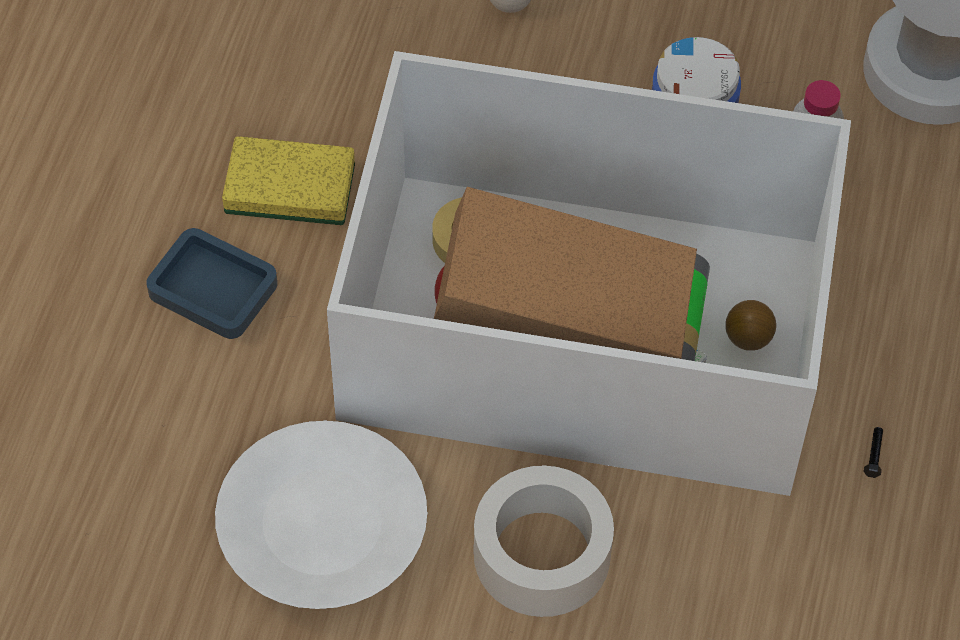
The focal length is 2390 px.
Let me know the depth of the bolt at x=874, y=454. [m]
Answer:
Approx. 1.97 metres
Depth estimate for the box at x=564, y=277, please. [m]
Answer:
Approx. 1.89 metres
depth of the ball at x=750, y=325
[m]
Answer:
Approx. 1.99 metres
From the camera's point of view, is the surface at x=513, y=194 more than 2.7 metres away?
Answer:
Nope
